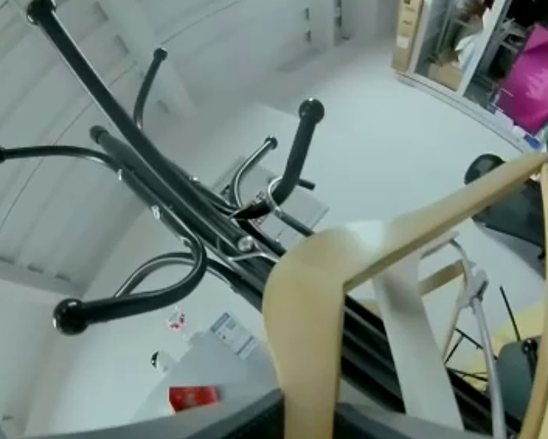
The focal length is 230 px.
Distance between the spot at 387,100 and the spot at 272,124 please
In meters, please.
0.933

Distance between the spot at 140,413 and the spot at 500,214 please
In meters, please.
1.643

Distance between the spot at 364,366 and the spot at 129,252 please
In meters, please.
1.688

